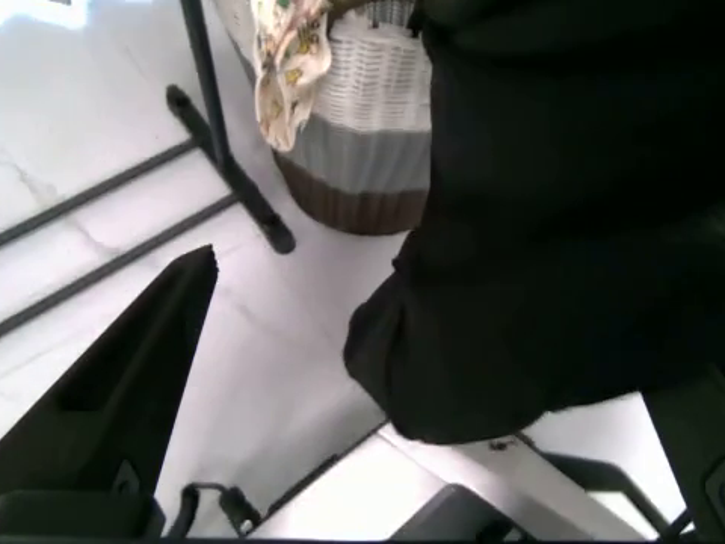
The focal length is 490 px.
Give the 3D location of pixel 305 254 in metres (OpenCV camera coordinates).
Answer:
(-0.099, -0.030, 0.872)

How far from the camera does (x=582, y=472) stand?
0.559m

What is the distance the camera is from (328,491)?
1.607 feet

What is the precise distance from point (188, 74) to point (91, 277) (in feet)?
1.528

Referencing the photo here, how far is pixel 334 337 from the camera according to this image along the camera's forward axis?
2.679 ft

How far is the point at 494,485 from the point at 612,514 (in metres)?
0.150

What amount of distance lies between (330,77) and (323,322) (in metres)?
0.422

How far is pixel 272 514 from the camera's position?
0.477m

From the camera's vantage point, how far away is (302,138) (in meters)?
0.647

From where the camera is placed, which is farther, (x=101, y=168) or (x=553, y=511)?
(x=101, y=168)

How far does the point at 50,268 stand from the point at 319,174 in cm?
47.2

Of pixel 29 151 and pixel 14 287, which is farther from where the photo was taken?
pixel 29 151

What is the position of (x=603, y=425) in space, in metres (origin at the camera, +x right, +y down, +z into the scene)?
(0.388, 0.247, 0.776)

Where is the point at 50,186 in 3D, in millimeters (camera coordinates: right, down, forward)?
(-546, -150, 852)

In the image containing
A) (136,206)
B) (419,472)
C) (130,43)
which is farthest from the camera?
(130,43)

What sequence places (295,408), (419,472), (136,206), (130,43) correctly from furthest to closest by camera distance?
1. (130,43)
2. (136,206)
3. (295,408)
4. (419,472)

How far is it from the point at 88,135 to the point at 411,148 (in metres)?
0.633

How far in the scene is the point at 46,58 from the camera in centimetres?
96.0

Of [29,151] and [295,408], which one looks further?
[29,151]

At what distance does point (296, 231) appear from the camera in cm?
88.5

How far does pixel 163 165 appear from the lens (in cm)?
89.9

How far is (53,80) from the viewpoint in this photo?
0.941 m

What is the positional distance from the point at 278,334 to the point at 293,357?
4.6cm
